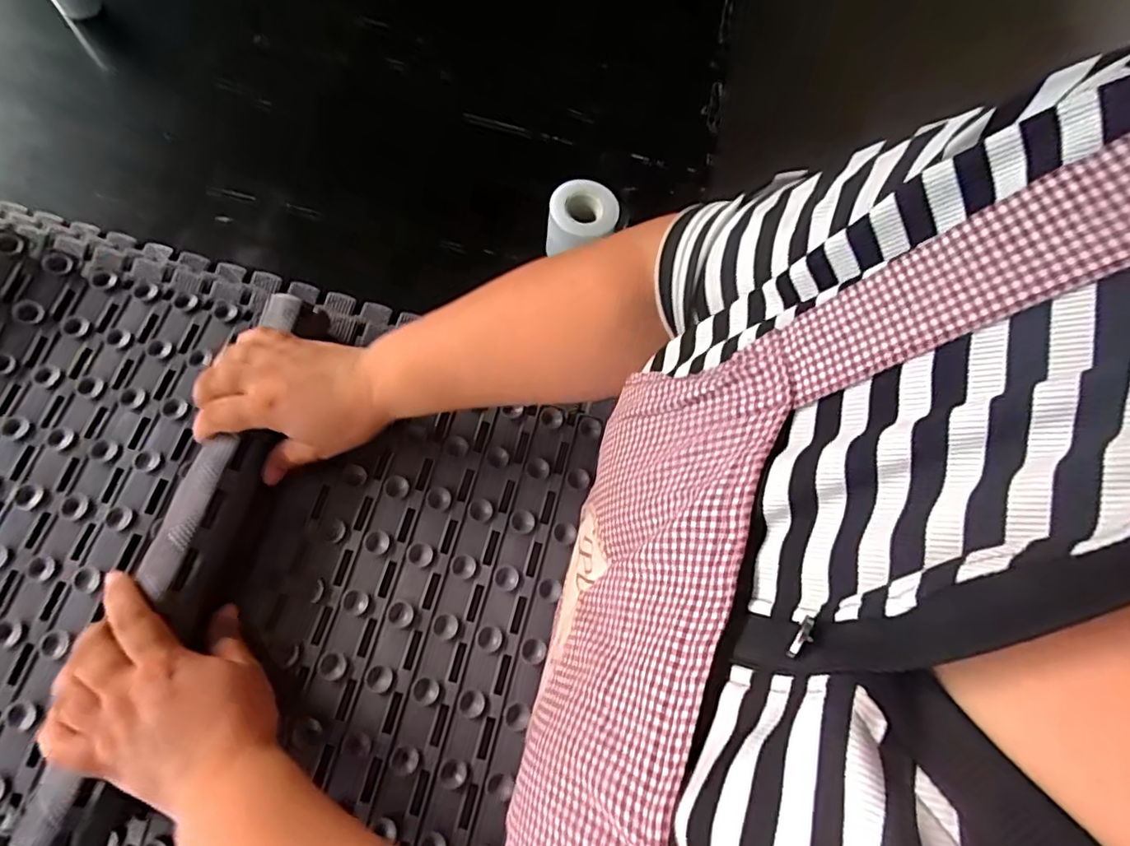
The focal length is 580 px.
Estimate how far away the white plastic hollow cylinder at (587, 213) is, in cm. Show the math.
Edges: (573, 179), (573, 248)
Actual size ≈ 6.9 cm
Size in the image = 248 - 179 = 69 px
Distance from the camera = focal length · actual size / size in the image = 580 · 6.9 / 69 = 58.0 cm
